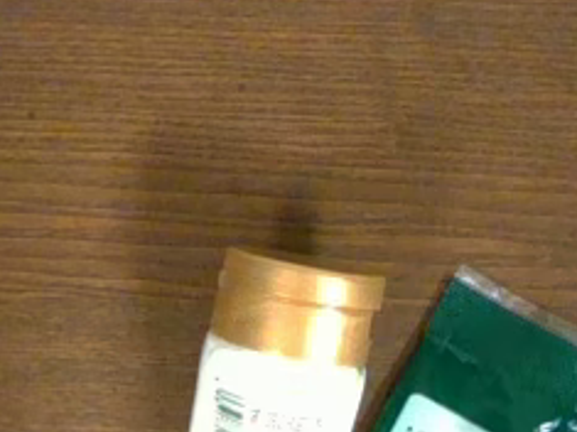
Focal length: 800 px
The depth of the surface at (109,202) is 26.7 centimetres.
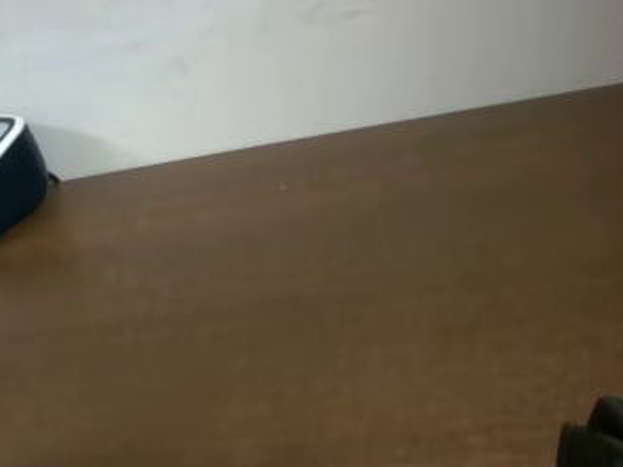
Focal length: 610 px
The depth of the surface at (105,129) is 60.5 centimetres.
